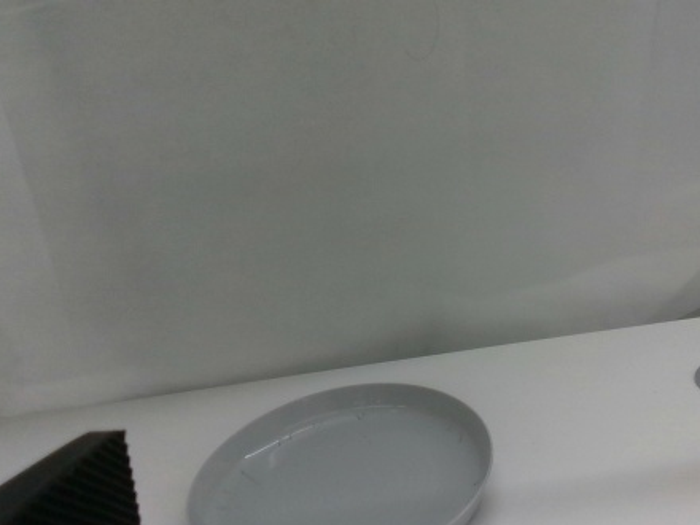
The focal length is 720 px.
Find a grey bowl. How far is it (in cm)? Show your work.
Position in the image: (346, 479)
Opposite edges: (196, 478), (487, 478)
Size in pixels = 487 - 196 = 291 px
True size ≈ 18.3 cm
Depth = focal length × true size / size in pixels = 720 × 18.3 / 291 = 45.3 cm
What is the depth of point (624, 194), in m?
0.60
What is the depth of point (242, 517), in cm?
43.2
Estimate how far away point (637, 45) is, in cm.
55.0
